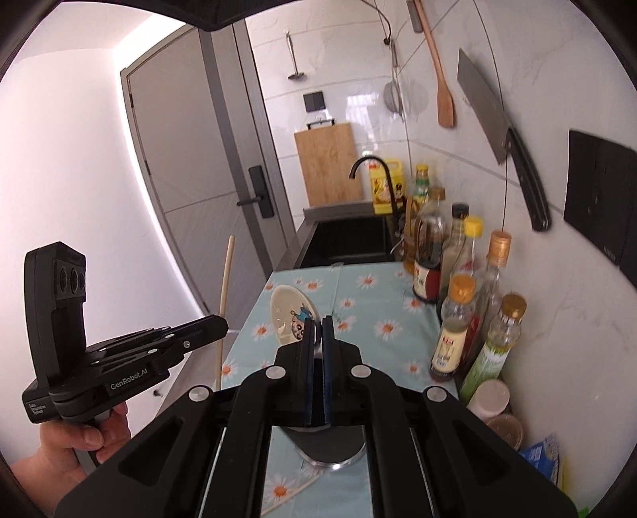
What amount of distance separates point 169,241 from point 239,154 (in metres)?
0.807

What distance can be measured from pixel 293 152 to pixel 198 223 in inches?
29.09

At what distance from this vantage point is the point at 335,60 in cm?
77.4

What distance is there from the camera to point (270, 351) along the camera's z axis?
505 millimetres

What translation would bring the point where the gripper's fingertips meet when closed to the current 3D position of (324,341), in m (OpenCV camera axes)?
(0.002, -0.004, -0.029)

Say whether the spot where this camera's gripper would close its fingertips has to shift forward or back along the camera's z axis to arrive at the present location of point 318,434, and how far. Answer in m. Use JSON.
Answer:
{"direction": "forward", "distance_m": 0.065}

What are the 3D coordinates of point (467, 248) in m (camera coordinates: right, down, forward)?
(0.236, -0.025, 0.327)

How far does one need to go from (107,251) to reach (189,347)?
1427 mm

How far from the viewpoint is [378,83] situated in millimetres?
802

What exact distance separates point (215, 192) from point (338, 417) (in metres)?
1.379

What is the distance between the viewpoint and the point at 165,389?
4.307 feet

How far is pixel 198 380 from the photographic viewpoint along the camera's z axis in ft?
4.831

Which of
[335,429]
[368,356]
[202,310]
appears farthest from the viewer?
[202,310]

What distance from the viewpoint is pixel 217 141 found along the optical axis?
107.9 cm

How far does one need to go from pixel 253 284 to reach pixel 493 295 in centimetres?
143.5

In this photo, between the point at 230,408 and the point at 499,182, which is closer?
the point at 230,408

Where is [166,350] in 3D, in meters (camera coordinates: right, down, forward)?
(-0.093, 0.053, 0.125)

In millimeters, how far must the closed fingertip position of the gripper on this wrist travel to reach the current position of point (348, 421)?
64

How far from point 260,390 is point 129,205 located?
1.664 metres

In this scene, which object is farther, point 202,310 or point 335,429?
point 202,310

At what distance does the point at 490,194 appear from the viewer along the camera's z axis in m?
0.311

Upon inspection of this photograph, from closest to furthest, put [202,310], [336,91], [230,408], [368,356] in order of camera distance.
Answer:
[230,408], [368,356], [336,91], [202,310]

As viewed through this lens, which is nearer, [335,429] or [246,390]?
[246,390]

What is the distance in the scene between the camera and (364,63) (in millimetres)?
763

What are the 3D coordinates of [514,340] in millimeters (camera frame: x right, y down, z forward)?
(243, 92, 214)

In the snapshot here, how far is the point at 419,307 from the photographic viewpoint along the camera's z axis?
0.525 metres

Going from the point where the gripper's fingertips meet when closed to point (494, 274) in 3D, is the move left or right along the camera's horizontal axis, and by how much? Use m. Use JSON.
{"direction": "right", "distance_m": 0.232}
